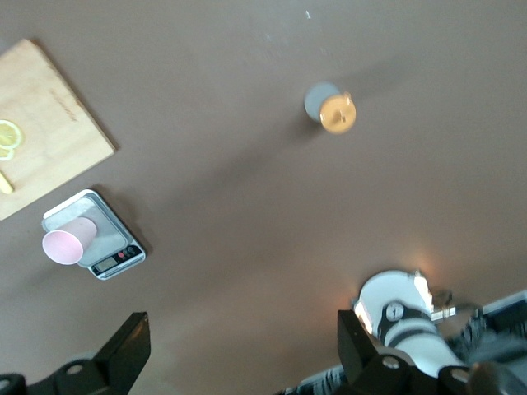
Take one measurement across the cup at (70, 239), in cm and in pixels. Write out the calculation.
True size ≈ 7.2 cm
Edge pixels: (63, 225), (80, 258)
Apparent size = √((80 - 63)² + (258 - 225)²) = 37 px
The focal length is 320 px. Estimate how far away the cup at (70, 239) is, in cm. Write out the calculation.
Depth = focal length · true size / apparent size = 320 · 7.2 / 37 = 62.3 cm
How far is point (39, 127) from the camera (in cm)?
63.1
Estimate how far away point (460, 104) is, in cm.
61.4
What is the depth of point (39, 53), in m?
0.58
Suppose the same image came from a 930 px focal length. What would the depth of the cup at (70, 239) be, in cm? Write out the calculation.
Depth = focal length · true size / apparent size = 930 · 7.2 / 37 = 181.0 cm
